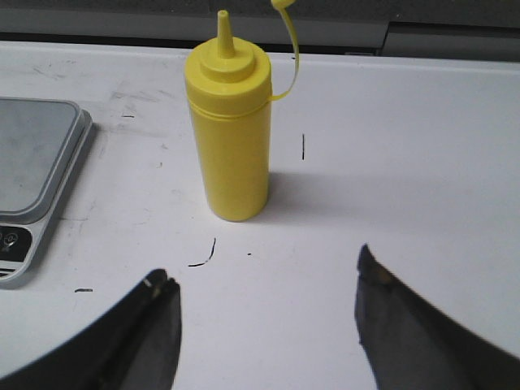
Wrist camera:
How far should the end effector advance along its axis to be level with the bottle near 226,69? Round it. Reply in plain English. 7 inches in the pointing direction.
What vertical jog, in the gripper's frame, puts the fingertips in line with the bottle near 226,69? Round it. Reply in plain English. I'd say 2 inches up.
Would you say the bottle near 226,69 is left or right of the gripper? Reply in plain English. The bottle near 226,69? left.
